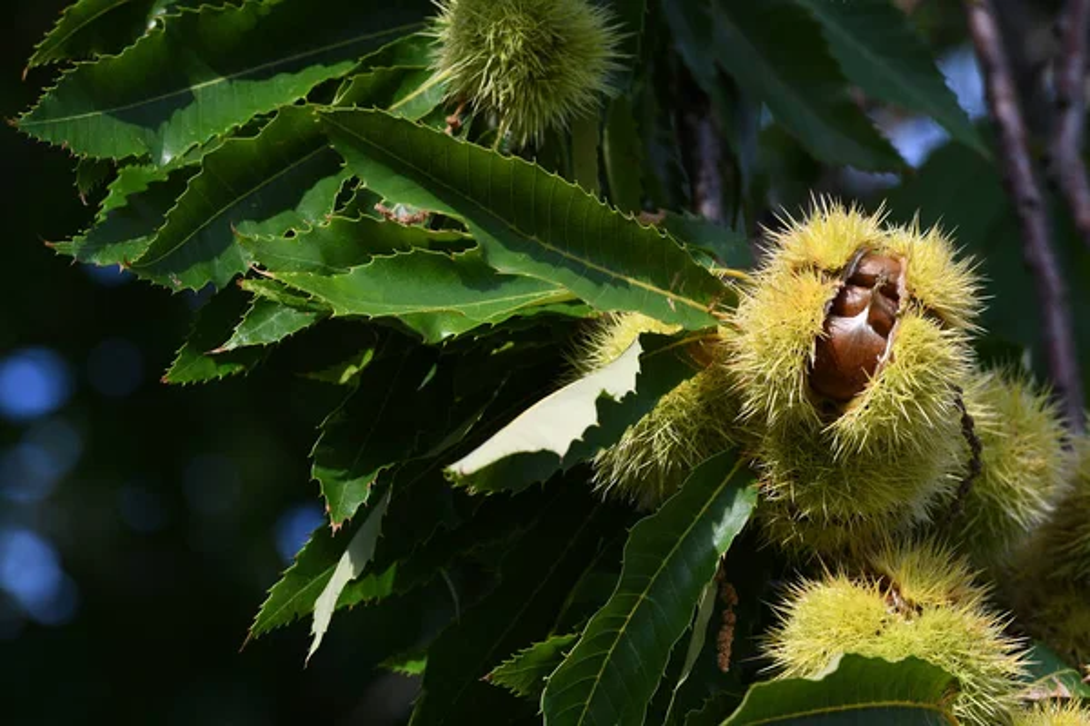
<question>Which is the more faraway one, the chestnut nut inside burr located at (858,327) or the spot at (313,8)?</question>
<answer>the spot at (313,8)</answer>
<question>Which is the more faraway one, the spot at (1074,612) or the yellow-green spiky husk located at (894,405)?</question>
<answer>the spot at (1074,612)</answer>
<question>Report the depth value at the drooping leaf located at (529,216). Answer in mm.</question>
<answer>~463mm</answer>
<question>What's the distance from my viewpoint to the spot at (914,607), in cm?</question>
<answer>~46cm</answer>
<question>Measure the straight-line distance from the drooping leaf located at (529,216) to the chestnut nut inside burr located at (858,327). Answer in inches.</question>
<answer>~3in</answer>
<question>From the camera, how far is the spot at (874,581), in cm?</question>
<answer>~47cm</answer>
